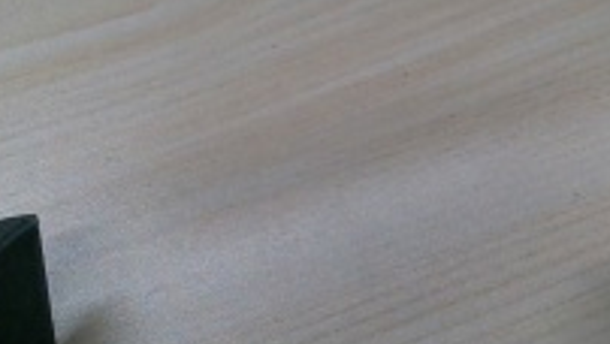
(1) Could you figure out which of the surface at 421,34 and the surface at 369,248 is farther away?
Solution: The surface at 421,34
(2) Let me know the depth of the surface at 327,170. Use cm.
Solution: 11.5 centimeters
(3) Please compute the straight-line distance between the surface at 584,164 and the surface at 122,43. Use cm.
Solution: 8.9 centimeters
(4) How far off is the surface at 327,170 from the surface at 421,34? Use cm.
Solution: 3.5 centimeters
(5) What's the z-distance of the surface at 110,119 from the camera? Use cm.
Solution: 12.1 centimeters
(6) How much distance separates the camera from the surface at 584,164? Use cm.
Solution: 11.5 centimeters
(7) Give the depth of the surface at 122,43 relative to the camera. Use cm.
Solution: 12.9 centimeters
